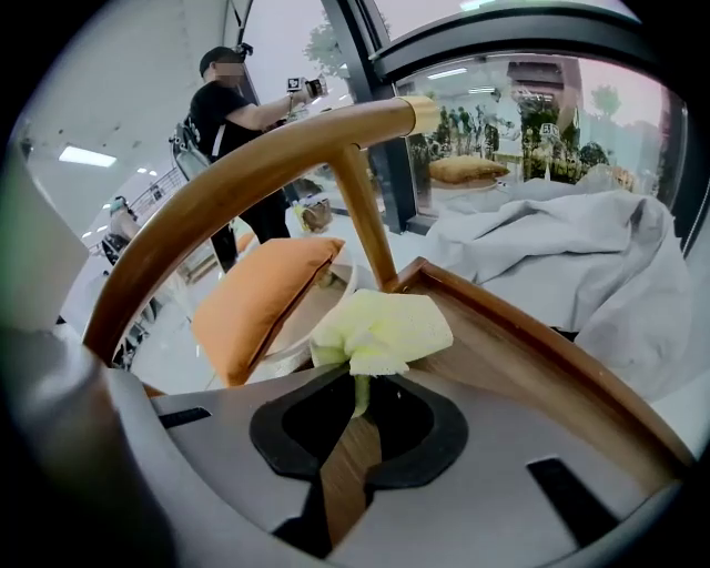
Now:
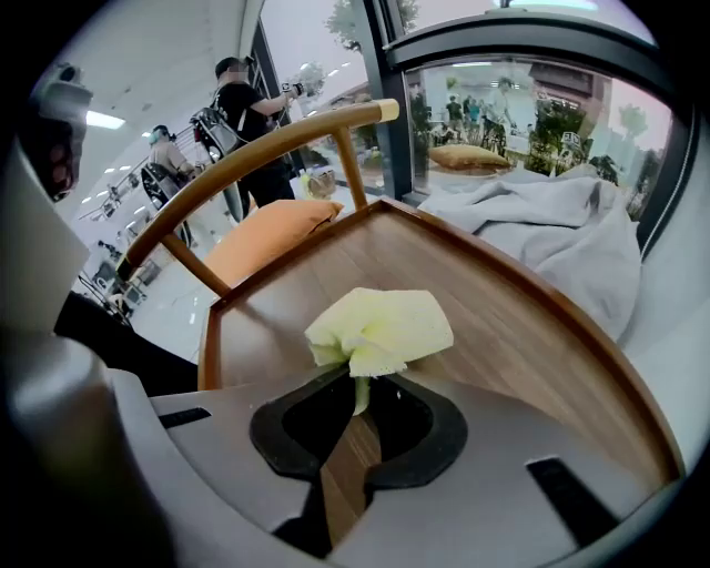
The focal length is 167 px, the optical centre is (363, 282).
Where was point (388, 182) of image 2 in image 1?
[390, 208]
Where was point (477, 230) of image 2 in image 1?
[513, 266]
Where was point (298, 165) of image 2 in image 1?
[292, 196]
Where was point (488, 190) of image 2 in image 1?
[513, 210]
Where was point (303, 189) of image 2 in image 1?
[297, 220]
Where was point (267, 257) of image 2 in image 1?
[262, 319]
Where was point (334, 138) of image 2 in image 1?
[335, 168]
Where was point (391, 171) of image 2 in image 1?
[392, 196]
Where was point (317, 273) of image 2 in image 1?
hidden
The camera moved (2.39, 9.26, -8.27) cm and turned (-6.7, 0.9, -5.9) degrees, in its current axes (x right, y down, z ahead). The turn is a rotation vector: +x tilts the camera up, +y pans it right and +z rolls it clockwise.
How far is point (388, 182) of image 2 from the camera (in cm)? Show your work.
In image 1: (390, 208)
Lens distortion: too large to triangulate
Estimated depth ~ 72.8 cm
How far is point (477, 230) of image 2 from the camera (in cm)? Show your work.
In image 1: (513, 266)
Lens distortion: too large to triangulate
Estimated depth ~ 36.1 cm
